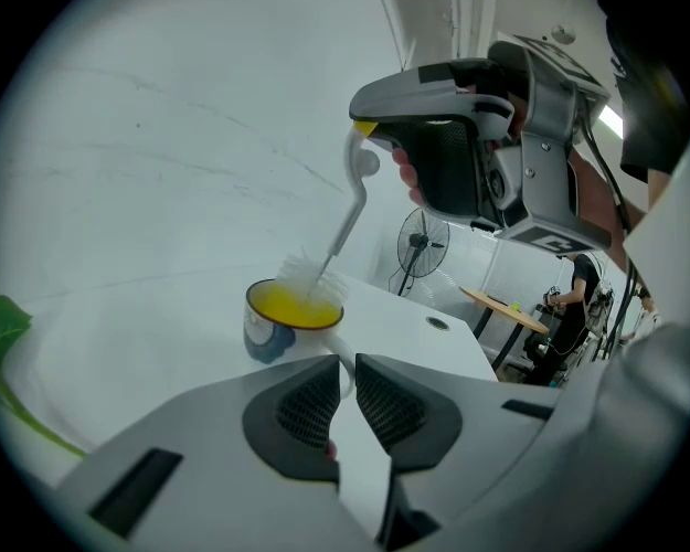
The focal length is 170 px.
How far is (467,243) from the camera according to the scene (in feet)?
5.948

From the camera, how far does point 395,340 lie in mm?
293

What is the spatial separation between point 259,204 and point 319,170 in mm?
264

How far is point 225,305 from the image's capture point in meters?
0.239

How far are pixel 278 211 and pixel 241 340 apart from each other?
1.198ft

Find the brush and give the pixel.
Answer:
(348, 219)

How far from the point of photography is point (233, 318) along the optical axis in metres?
0.221

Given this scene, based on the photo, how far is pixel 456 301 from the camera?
199.4 centimetres

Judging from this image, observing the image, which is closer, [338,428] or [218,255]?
[338,428]

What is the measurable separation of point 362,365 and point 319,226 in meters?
0.620

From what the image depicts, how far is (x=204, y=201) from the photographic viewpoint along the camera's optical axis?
0.250m

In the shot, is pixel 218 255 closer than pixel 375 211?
Yes

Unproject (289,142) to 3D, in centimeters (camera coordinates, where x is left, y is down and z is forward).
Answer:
(14.7, -35.1, 36.0)

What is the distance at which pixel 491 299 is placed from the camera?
1.307 m

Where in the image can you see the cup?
[290, 314]

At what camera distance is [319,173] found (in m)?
0.519

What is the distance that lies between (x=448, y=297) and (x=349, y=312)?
2.178 meters

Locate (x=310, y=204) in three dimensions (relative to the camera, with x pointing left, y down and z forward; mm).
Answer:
(118, -246, 545)

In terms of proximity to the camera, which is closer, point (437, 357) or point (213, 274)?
point (437, 357)
